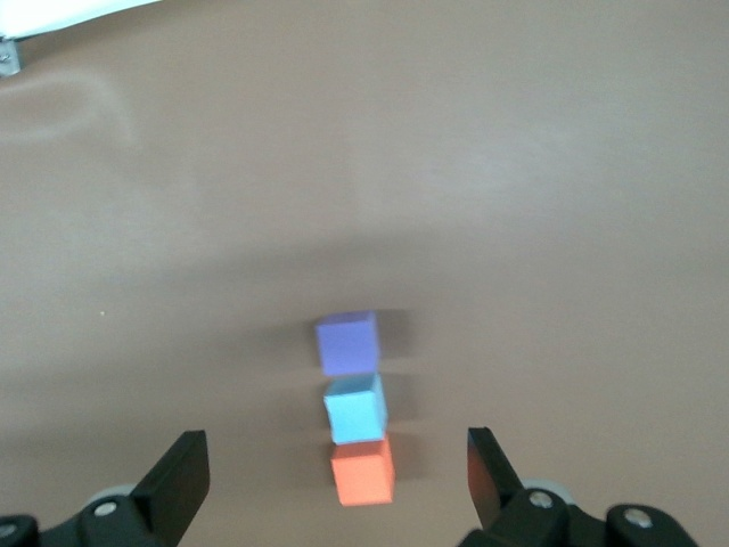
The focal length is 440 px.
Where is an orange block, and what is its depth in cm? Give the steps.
Pixel: (362, 467)
Opposite edges: (358, 443), (370, 504)
Span in pixels = √((370 - 358)² + (504 - 443)²) = 62 px
True span ≈ 7.1 cm
Distance = focal length · true span / span in pixels = 440 · 7.1 / 62 = 50.4 cm
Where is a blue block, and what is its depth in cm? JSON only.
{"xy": [353, 398], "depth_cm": 51.4}
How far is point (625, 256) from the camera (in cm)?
50.7
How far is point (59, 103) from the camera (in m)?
0.565
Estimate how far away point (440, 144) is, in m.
0.514
